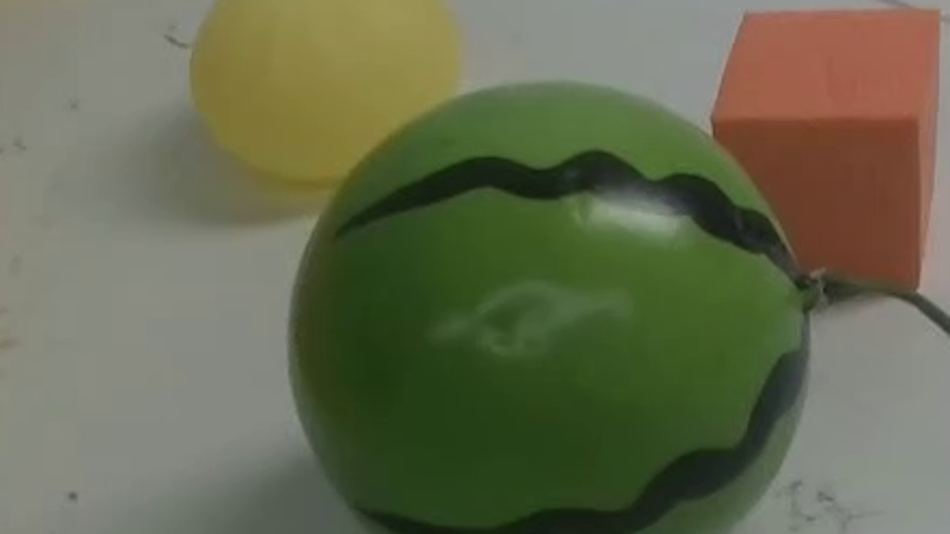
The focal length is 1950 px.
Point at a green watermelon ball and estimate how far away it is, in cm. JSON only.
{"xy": [554, 289], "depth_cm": 25.5}
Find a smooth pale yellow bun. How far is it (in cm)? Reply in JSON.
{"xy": [326, 63], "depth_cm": 37.9}
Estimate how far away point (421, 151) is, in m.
0.269
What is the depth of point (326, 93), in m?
0.380
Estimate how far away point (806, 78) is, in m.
0.337
